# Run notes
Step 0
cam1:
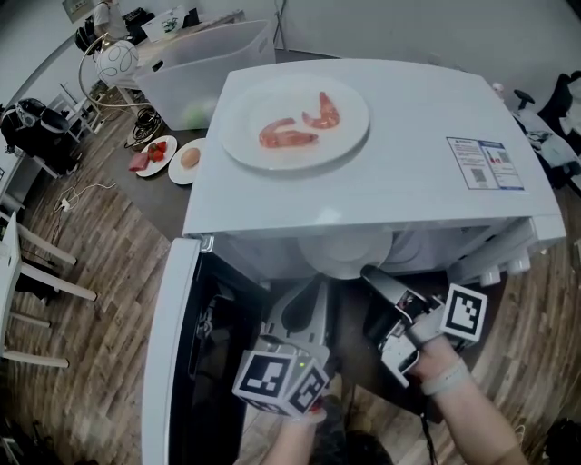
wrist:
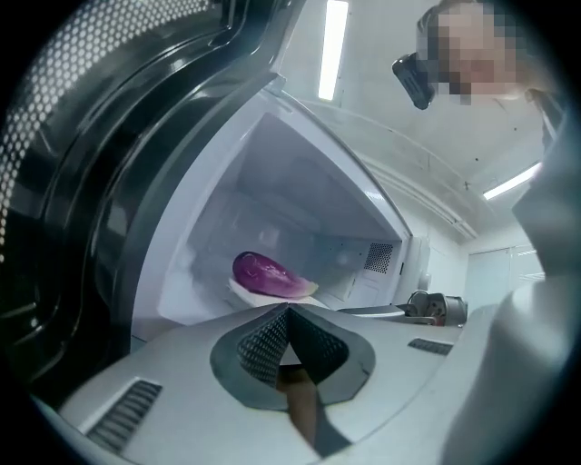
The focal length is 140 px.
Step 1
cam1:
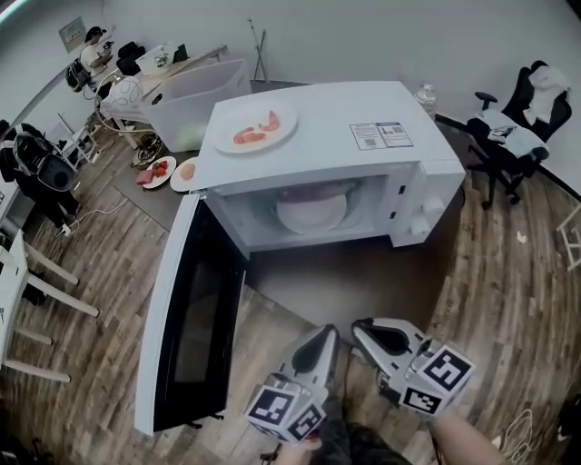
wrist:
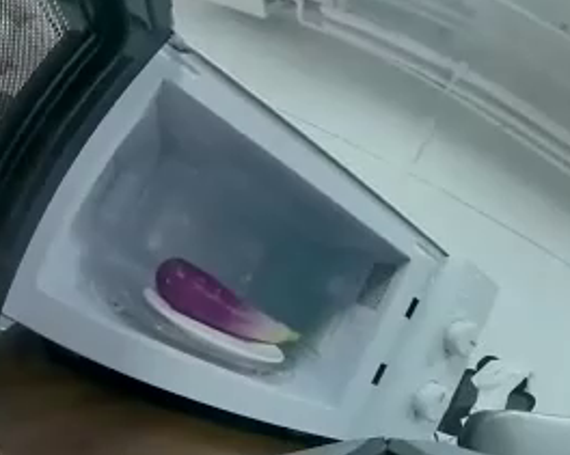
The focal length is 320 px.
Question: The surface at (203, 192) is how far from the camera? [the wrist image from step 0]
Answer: roughly 3.1 inches

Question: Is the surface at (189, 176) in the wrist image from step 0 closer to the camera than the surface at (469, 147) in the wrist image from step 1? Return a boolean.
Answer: true

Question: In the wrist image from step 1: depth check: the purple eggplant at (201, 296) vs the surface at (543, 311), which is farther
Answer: the surface at (543, 311)

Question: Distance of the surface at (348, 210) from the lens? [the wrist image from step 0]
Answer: roughly 7.9 inches

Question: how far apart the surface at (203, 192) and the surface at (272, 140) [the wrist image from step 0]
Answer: roughly 3.4 inches

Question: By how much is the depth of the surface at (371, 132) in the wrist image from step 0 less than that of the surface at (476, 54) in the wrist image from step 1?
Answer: 15.6 inches

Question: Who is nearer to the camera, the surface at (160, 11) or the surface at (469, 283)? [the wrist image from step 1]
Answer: the surface at (160, 11)

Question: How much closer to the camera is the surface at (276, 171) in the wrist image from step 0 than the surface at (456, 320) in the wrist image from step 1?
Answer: 4.6 inches

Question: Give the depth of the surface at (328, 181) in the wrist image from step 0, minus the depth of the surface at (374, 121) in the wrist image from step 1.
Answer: -95.3 inches

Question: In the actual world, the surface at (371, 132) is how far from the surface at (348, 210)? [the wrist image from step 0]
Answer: roughly 107.3 inches

